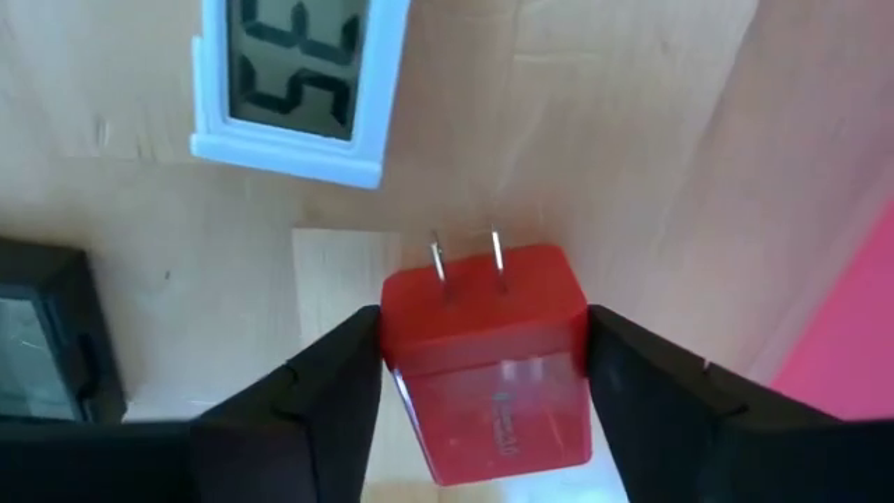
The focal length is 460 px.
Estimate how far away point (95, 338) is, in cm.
11.9
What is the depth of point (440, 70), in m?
0.09
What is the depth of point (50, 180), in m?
0.10
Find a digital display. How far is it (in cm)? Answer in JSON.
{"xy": [296, 84], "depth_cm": 7.8}
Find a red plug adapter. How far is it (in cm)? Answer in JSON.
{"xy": [489, 355], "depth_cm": 9.7}
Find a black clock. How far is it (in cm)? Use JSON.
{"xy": [49, 336], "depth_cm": 10.7}
